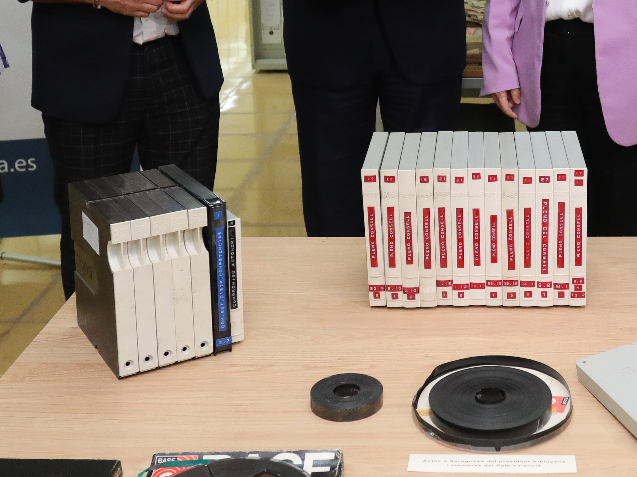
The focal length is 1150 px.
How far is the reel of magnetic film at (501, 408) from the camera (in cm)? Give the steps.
Endpoints: (412, 402), (571, 402)
Actual span ≈ 22.5 cm
Apparent span = 571 − 412 = 159 px
Depth = focal length × actual span / apparent span = 1150 × 22.5 / 159 = 162.7 cm
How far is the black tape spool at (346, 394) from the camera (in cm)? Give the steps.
Endpoints: (310, 397), (381, 397)
Actual span ≈ 10.4 cm
Apparent span = 381 − 310 = 71 px
Depth = focal length × actual span / apparent span = 1150 × 10.4 / 71 = 168.5 cm
